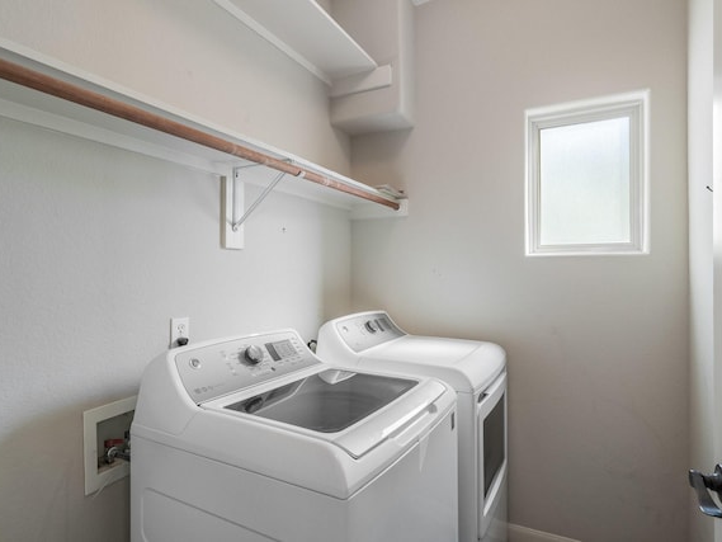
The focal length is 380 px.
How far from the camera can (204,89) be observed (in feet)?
4.62

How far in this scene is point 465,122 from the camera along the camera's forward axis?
80.2 inches

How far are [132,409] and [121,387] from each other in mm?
78

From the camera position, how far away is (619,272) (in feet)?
5.58

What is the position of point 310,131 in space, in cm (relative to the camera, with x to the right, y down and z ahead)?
(-27, -74, 200)

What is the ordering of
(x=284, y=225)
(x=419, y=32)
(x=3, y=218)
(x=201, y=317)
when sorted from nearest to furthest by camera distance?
1. (x=3, y=218)
2. (x=201, y=317)
3. (x=284, y=225)
4. (x=419, y=32)

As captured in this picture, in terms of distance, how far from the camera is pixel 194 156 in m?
1.35

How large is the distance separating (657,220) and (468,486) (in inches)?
54.8

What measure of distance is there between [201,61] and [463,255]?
1.49m

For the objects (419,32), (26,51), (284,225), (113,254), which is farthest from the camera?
(419,32)

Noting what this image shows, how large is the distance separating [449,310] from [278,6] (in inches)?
64.1

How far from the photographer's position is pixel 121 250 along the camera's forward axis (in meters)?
1.14

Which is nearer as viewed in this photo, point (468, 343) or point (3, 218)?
point (3, 218)

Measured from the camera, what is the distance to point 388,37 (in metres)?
2.02

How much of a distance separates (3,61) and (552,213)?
2.12 m

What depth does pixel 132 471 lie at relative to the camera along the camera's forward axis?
1022 mm

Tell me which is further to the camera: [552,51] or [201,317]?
[552,51]

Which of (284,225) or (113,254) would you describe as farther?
(284,225)

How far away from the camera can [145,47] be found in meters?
1.21

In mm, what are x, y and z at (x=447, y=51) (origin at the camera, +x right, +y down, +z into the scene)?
(486, -1232, 2096)

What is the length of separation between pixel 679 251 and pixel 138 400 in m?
2.10

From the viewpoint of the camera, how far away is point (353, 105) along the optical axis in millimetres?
2093

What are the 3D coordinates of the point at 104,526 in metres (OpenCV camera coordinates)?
(-0.74, 0.74, 1.10)
